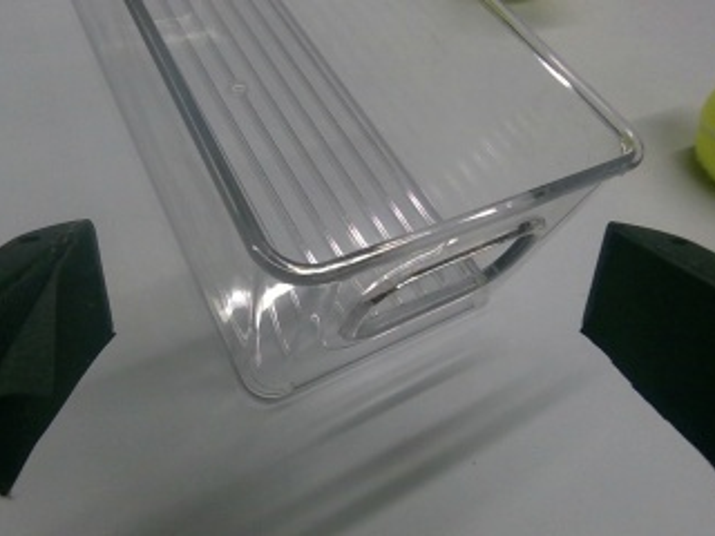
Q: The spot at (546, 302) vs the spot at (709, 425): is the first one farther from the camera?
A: yes
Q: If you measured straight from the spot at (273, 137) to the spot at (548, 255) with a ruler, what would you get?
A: 12 cm
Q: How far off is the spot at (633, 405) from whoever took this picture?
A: 17 cm
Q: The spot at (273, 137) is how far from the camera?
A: 19 cm
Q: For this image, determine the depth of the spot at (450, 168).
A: 20 cm
